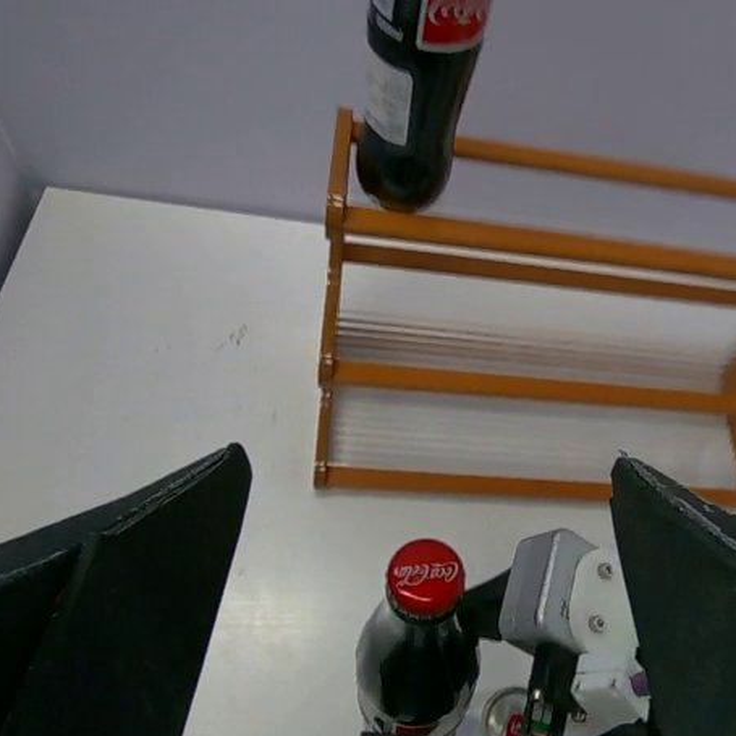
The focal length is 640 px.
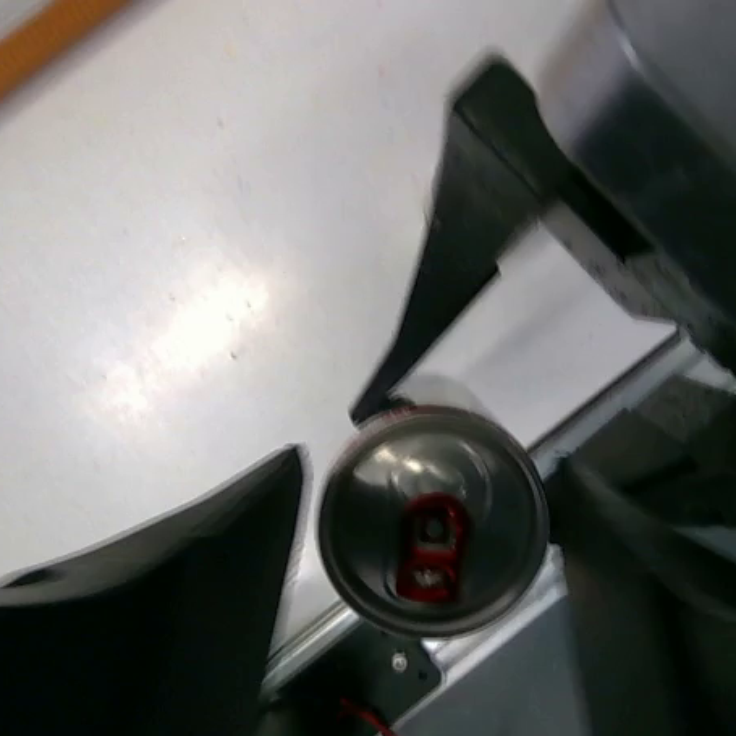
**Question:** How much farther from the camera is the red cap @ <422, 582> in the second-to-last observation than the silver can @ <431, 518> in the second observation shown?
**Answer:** 0.07 metres.

